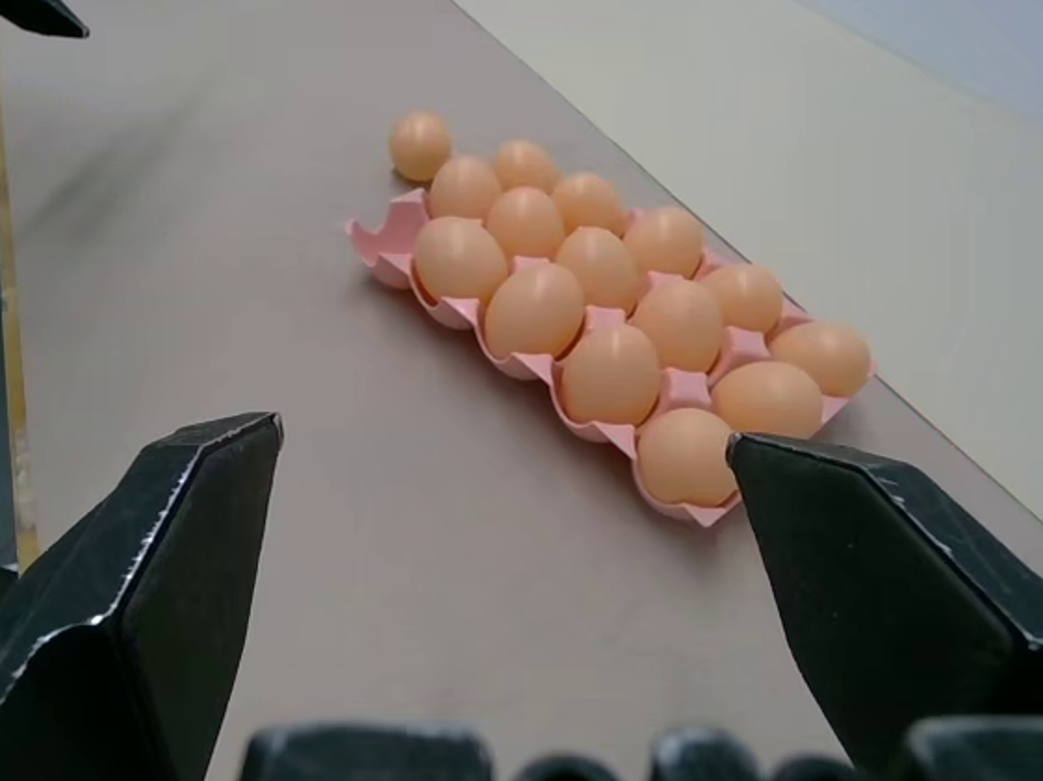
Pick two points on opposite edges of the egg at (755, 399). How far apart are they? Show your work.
Physical size ≈ 4.1 cm
Edge pixels: (713, 399), (821, 399)
Size in the image = 821 − 713 = 108 px
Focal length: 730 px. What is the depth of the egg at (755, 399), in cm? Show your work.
Depth = focal length × physical size / size in the image = 730 × 4.1 / 108 = 27.7 cm
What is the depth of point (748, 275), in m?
0.327
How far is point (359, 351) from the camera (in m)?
0.336
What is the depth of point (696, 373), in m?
0.310
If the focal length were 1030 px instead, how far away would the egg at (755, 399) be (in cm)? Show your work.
Depth = focal length × physical size / size in the image = 1030 × 4.1 / 108 = 39.1 cm
